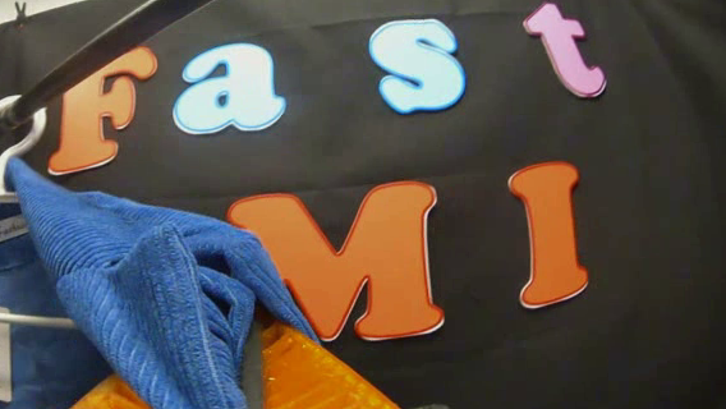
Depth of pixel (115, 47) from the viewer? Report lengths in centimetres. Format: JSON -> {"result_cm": 17.3}
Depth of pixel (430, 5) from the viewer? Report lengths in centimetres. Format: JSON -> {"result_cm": 87.6}
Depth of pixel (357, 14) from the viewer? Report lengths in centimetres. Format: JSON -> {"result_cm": 85.9}
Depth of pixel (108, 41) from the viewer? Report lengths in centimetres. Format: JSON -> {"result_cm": 16.9}
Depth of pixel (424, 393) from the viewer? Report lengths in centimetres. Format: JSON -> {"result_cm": 67.3}
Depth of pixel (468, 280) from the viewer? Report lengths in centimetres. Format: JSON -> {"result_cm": 72.2}
